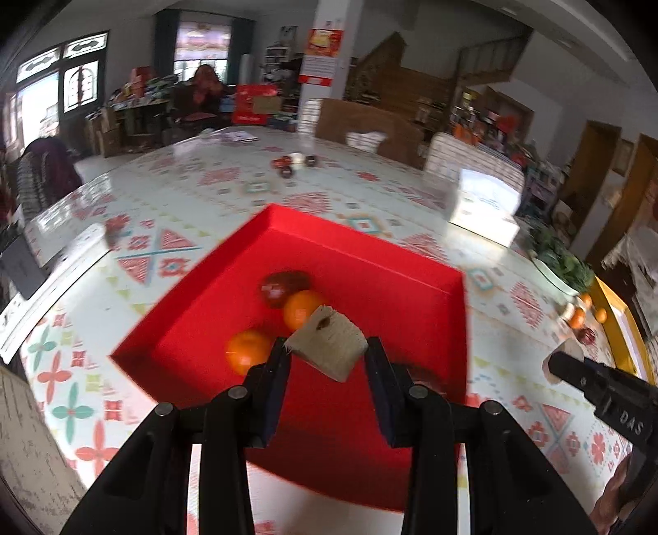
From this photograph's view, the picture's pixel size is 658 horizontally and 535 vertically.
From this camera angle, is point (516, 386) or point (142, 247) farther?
point (142, 247)

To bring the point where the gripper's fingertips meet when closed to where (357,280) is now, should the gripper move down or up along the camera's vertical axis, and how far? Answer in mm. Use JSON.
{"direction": "up", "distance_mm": 31}

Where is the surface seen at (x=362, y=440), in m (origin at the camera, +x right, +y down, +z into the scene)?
(0.023, 0.109, 0.143)

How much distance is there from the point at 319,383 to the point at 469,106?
10.354ft

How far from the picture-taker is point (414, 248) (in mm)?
326

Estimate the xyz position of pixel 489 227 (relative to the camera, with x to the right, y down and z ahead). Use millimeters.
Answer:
(292, -90, 386)

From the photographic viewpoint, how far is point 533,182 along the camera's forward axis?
2.65m

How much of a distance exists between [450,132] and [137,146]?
4.11 m

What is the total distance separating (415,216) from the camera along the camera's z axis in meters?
0.40

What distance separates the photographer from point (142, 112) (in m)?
2.38

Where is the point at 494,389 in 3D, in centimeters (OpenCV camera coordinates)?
(15.7, 10.6, 18.3)

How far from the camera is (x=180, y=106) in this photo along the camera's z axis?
88.94 inches

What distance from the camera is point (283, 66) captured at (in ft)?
6.72

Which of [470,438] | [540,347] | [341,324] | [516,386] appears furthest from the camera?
[540,347]

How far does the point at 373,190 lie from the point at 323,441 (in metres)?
0.42

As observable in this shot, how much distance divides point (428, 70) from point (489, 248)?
4.55m

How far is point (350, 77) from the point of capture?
99.62 inches

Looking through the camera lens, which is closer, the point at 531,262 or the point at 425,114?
the point at 531,262

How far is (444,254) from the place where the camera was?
1.088 ft

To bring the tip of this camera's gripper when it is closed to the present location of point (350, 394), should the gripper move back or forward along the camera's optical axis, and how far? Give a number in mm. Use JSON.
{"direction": "forward", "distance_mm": 37}

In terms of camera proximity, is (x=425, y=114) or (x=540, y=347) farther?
(x=425, y=114)

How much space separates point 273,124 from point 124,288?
2627 mm

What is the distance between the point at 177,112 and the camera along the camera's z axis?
2281 mm

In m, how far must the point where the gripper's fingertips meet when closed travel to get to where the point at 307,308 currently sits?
0.06

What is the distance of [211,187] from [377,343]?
374 millimetres

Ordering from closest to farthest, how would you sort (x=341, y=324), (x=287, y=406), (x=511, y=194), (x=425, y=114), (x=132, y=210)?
(x=341, y=324) < (x=287, y=406) < (x=132, y=210) < (x=511, y=194) < (x=425, y=114)

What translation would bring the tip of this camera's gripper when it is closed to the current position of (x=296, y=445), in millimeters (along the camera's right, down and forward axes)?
(-20, 72, 4)
